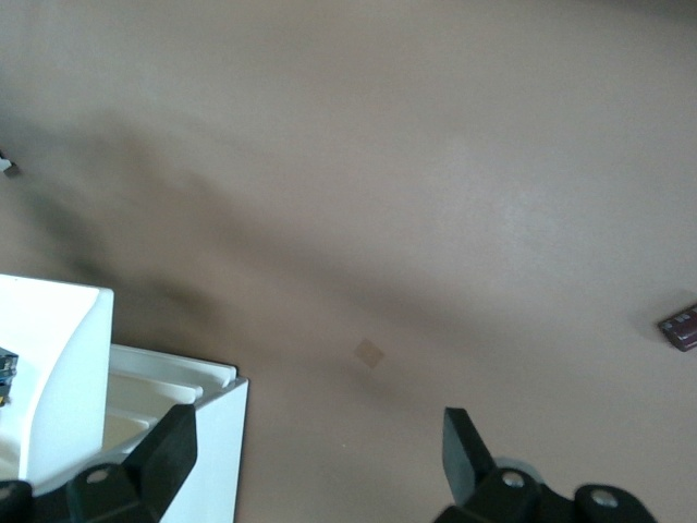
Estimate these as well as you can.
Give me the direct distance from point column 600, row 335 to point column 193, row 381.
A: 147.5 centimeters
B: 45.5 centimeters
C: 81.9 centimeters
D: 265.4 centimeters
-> B
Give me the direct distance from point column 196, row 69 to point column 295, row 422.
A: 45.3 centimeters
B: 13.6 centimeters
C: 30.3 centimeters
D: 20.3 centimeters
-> A
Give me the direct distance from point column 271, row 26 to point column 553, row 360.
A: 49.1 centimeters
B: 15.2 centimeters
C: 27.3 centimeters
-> A
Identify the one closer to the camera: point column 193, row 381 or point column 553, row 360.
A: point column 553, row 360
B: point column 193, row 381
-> A
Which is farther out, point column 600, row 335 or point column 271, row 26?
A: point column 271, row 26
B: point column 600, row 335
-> A
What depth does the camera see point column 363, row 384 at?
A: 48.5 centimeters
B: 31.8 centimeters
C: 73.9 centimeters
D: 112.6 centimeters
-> A
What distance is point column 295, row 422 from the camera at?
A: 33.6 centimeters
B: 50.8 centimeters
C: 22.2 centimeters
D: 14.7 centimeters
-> B
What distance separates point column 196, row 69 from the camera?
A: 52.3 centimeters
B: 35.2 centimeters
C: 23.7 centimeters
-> A
